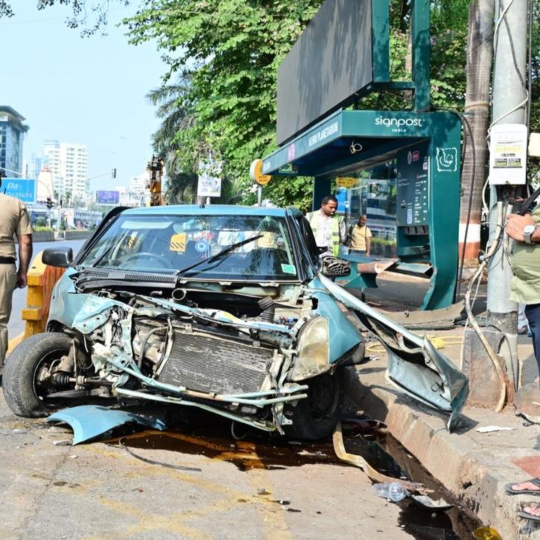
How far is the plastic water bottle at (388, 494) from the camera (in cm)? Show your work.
Opposite edges: (376, 494), (408, 492)
Real size ≈ 17.2 cm
Size in pixels = sqrt((408 - 376)^2 + (494 - 492)^2) = 32 px
Focal length ≈ 890 px
Depth = focal length * real size / size in pixels = 890 * 17.2 / 32 = 478.4 cm
